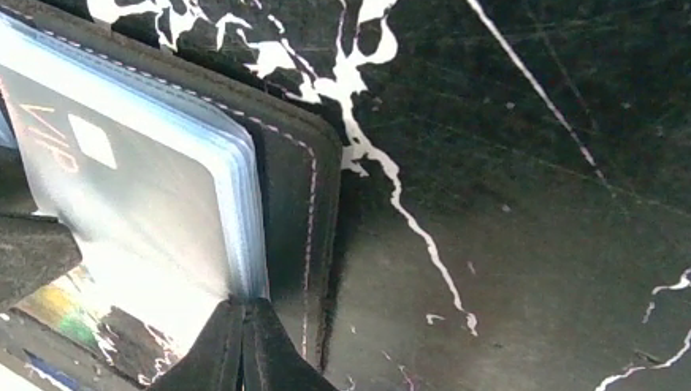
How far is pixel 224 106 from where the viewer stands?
10.7 centimetres

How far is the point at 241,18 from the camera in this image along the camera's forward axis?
98 mm

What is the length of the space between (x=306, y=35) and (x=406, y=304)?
60 mm

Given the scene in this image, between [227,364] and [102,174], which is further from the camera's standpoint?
[102,174]

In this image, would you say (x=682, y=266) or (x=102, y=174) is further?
(x=102, y=174)

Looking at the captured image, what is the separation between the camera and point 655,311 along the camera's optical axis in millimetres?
103

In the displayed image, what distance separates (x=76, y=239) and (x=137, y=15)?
2.66 inches

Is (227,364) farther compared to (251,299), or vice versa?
(251,299)

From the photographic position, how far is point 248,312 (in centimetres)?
13.0

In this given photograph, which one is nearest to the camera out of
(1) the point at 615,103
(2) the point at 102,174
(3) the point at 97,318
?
(1) the point at 615,103

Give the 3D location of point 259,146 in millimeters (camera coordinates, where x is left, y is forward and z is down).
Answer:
(14, 109, -8)

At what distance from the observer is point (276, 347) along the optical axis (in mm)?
107

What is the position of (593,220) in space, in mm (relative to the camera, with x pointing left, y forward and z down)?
(-32, 96, 3)

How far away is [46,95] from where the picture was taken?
11.7cm

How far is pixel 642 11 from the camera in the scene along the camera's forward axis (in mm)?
73

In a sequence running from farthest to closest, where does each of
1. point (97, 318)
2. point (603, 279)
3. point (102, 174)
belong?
1. point (97, 318)
2. point (102, 174)
3. point (603, 279)

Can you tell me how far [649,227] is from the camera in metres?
0.09

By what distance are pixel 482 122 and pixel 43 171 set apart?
0.09 m

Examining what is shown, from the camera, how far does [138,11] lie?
0.351ft

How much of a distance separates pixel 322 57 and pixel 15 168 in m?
0.09

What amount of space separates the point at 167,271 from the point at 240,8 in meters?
0.07

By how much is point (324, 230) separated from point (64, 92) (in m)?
0.05

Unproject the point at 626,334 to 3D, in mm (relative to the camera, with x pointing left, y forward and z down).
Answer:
(-42, 110, 21)
